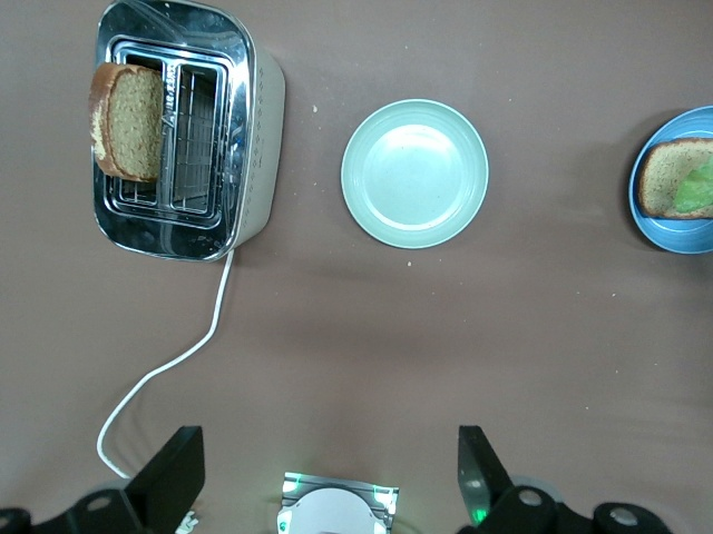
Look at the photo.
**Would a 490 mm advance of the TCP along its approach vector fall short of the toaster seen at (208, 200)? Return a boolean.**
false

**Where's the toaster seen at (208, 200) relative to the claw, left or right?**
Easy: left.

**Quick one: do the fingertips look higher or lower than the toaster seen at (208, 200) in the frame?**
The fingertips are lower in the frame.

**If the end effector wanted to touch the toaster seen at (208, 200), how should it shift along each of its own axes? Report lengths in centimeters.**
You'd move 14.3 cm left, 11.0 cm up and 28.1 cm forward.

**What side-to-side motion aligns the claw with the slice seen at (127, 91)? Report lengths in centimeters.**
20.0 cm left, roughly.

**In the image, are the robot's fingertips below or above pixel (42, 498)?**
The robot's fingertips appear above pixel (42, 498) in the image.

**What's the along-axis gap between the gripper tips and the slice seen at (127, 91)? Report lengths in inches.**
I'd say 9.4 in.

